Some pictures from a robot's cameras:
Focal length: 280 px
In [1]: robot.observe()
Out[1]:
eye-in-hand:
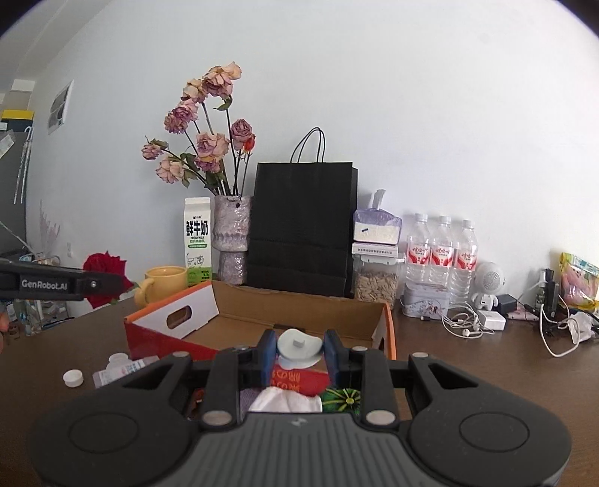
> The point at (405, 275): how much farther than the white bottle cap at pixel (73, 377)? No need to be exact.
394 millimeters
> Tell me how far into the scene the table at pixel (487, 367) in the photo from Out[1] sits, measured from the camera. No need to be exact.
352 millimeters
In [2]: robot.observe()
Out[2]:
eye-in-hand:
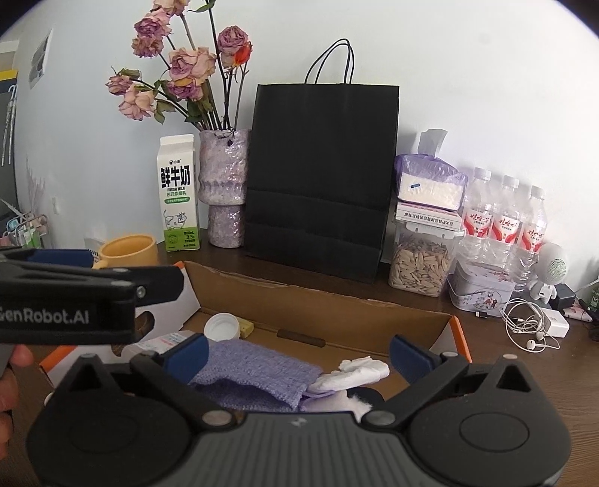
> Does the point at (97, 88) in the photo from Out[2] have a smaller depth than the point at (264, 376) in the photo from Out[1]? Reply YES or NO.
NO
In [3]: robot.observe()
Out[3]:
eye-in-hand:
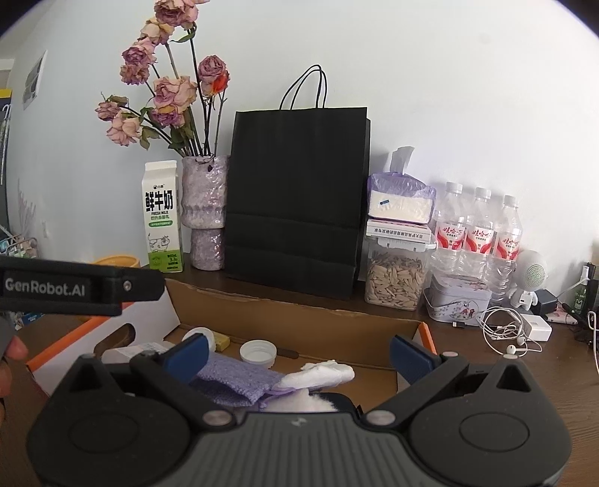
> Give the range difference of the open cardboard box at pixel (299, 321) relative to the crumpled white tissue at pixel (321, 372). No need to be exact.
129 millimeters
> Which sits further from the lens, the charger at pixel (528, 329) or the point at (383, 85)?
The point at (383, 85)
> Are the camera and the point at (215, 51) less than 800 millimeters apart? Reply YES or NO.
YES
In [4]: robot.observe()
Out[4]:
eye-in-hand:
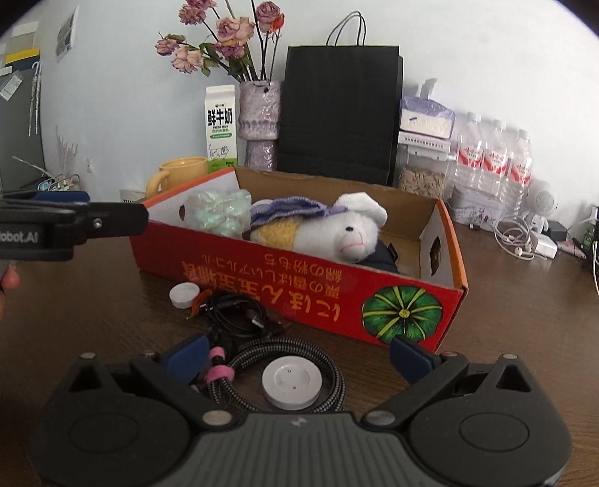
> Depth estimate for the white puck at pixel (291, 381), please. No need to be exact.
175 millimeters
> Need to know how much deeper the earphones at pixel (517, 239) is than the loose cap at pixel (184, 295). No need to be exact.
166 millimeters
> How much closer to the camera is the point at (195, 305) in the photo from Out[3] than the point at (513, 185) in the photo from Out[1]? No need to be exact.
208 millimeters
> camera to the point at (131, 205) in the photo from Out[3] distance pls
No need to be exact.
737 millimeters
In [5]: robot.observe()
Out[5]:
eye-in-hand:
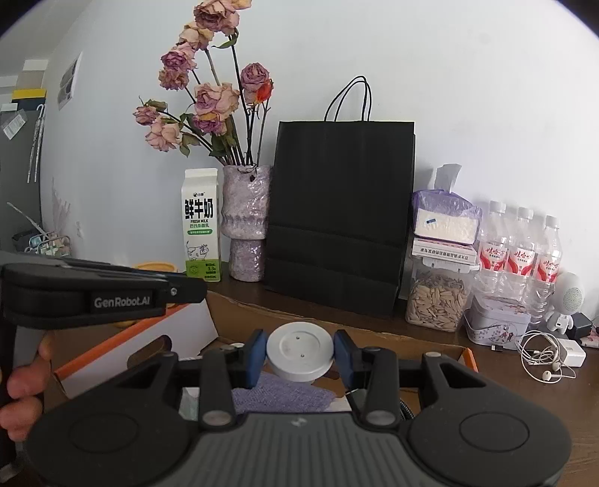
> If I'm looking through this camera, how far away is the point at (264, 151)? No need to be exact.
595 millimeters
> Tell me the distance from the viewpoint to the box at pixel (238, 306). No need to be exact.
332 millimeters
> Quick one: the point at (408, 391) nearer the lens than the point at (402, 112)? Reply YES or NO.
YES
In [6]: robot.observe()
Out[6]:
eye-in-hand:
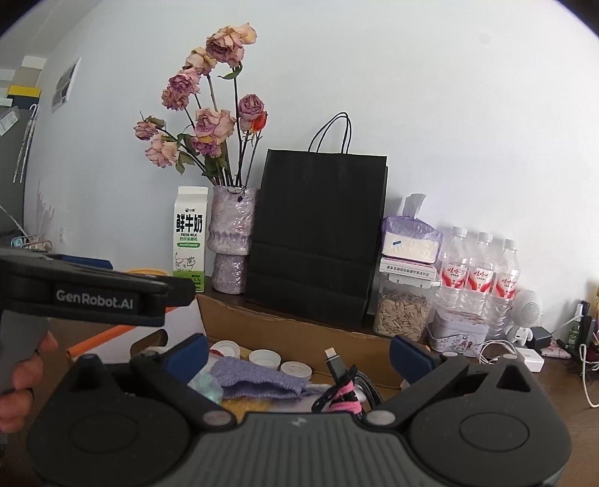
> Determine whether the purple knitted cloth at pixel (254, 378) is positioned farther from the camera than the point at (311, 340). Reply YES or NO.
NO
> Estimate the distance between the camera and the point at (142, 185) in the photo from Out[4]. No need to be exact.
1038 millimeters
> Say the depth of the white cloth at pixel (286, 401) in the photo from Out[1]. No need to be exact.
236 millimeters
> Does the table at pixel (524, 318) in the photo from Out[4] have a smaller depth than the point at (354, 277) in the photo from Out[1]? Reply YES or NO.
YES
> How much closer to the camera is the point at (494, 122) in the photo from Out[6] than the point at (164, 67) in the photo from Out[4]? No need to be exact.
269 millimeters
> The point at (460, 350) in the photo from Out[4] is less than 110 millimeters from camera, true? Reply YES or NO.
NO
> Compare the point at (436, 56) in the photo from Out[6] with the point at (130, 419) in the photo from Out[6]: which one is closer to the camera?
The point at (130, 419) in the photo from Out[6]
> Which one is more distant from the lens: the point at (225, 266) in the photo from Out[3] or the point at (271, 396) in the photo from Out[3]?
The point at (225, 266) in the photo from Out[3]
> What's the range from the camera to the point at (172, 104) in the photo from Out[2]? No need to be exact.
430 millimeters
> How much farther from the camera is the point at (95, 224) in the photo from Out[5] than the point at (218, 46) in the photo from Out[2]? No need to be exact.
752 millimeters
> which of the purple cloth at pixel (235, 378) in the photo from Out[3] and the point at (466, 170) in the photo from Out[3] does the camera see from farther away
The point at (466, 170) in the photo from Out[3]
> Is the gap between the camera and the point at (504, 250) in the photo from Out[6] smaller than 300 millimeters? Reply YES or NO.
NO
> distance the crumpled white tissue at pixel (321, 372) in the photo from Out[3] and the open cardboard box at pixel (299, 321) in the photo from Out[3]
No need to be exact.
130 millimeters
